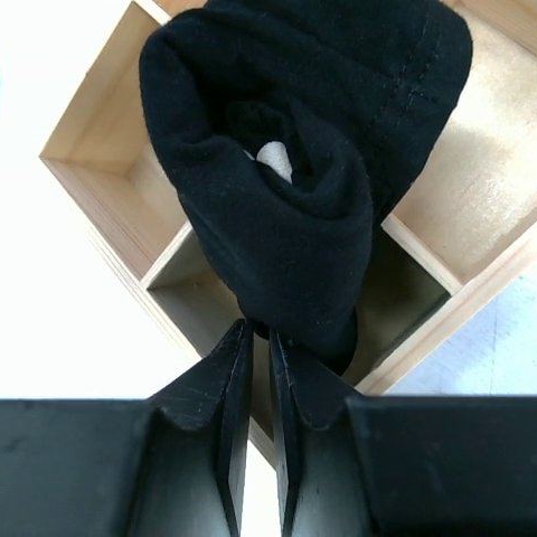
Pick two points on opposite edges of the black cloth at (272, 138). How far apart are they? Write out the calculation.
True span ≈ 6.9 cm
Opposite edges: (141, 84), (403, 193)
Span in the image = √((403 − 141)² + (193 − 84)²) = 284 px
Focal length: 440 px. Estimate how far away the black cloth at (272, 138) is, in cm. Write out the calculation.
Distance = focal length × true span / span in the image = 440 × 6.9 / 284 = 10.7 cm
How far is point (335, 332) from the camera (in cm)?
11.7
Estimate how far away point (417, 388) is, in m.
0.171
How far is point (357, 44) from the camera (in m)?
0.101
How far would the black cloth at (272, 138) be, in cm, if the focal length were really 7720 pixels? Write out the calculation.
Distance = focal length × true span / span in the image = 7720 × 6.9 / 284 = 187.6 cm
